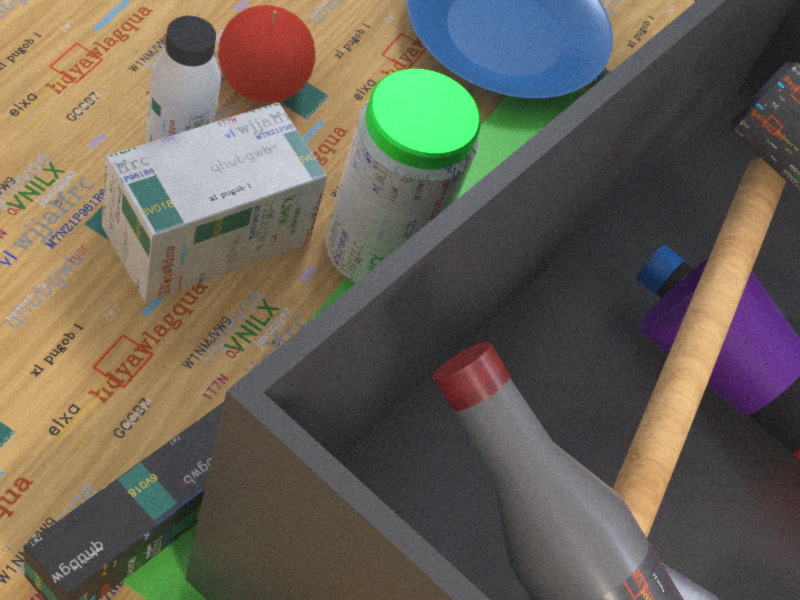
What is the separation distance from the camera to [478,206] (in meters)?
0.666

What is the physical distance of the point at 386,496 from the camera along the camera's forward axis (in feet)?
2.663

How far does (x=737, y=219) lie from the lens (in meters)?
0.780

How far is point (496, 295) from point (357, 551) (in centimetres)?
30.1

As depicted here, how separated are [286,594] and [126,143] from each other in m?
0.378

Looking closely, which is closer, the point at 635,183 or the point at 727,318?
the point at 727,318

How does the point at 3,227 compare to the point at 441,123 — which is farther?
the point at 3,227

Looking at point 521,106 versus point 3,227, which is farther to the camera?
point 521,106

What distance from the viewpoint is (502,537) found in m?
0.813

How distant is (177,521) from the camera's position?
2.449 feet

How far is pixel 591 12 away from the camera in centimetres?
106.3

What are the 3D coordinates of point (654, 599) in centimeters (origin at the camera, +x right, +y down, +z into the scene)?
(11.3, 13.2, 59.7)

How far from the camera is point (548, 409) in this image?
87.0 cm

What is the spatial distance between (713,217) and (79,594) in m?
0.534

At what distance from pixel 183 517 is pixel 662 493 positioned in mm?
263

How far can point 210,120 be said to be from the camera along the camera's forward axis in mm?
873

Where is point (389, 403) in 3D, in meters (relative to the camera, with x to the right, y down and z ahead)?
(-0.006, 0.063, 0.819)

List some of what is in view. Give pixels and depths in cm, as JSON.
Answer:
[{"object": "box", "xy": [211, 200], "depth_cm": 81.7}, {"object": "jar", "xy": [401, 167], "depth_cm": 79.0}]
